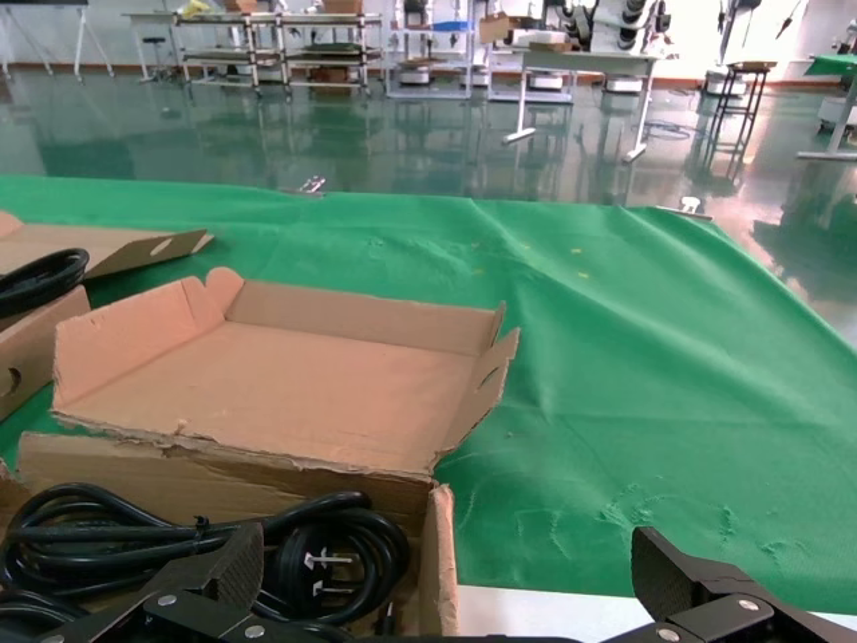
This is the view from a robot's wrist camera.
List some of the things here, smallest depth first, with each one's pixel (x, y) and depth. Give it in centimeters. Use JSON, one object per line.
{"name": "black power cable", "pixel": [74, 541], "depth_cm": 24.0}
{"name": "open cardboard box", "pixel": [229, 397], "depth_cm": 32.9}
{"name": "open cardboard box", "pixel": [26, 340], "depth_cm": 35.4}
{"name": "black power cable", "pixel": [40, 281], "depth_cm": 36.9}
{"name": "green tablecloth", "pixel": [660, 375], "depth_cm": 39.4}
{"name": "white folding table", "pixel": [572, 62], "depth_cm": 305.5}
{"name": "open cardboard box", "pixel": [494, 27], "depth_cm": 325.0}
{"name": "black stool", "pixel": [759, 70], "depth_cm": 377.8}
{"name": "metal shelf rack", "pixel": [553, 97], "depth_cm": 446.0}
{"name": "metal shelf rack", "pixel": [397, 35], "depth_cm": 465.0}
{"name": "metal shelf rack", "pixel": [355, 51], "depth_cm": 468.4}
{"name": "metal shelf rack", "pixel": [249, 54], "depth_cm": 482.4}
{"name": "black stool", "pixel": [160, 73], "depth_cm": 508.8}

